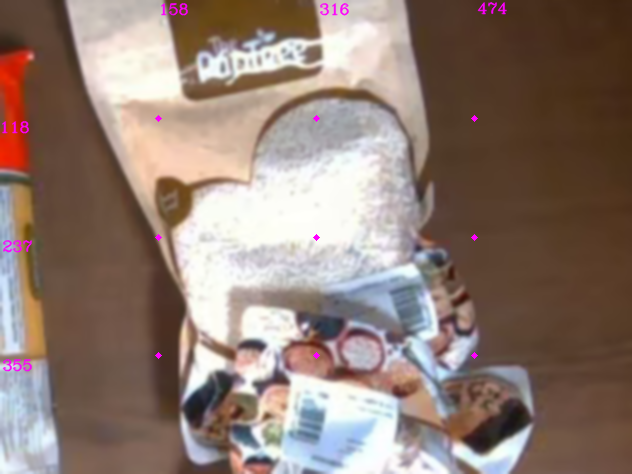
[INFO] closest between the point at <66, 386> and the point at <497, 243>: The point at <66, 386>.
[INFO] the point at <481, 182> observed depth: 16.9 in.
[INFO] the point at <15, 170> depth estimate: 13.4 in.
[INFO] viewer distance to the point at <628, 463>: 16.9 in.
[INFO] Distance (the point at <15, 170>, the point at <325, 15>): 6.5 in.
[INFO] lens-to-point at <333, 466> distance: 13.3 in.
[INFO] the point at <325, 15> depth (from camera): 15.3 in.
